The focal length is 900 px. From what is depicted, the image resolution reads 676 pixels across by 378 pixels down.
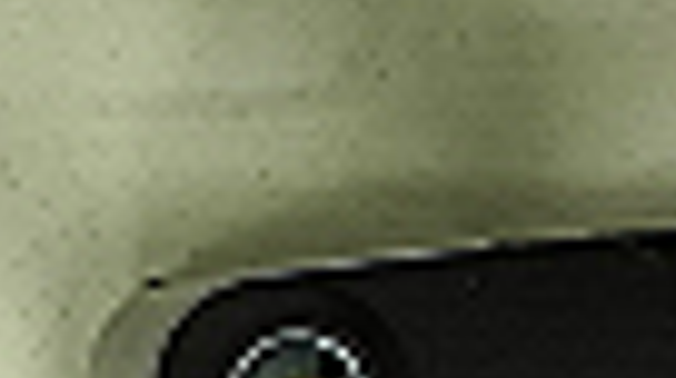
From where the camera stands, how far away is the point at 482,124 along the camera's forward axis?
2.329 feet

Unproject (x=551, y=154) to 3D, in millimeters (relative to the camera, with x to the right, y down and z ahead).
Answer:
(170, -27, 717)

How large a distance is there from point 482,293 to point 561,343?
0.040 metres

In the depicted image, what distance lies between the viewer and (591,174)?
721 millimetres

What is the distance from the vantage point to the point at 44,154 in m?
0.631

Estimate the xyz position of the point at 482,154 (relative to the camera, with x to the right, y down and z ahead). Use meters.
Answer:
(0.112, -0.026, 0.704)

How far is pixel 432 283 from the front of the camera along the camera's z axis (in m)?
0.370

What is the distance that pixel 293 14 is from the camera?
0.698 metres

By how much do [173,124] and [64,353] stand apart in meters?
0.177

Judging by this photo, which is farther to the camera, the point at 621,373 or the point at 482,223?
the point at 482,223

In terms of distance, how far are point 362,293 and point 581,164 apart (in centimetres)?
40.9

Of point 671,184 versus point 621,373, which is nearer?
point 621,373

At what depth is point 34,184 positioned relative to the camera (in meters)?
0.625

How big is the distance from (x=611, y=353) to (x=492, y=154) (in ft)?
1.123

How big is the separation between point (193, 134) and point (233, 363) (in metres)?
0.346

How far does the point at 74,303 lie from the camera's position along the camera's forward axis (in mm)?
609

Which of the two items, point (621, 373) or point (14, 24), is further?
point (14, 24)

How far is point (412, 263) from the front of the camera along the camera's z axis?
37.0cm

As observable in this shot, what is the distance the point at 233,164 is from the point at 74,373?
182 millimetres

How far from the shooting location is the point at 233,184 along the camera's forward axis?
0.653 meters

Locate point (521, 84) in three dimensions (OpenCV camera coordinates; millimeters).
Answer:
(147, -82, 726)
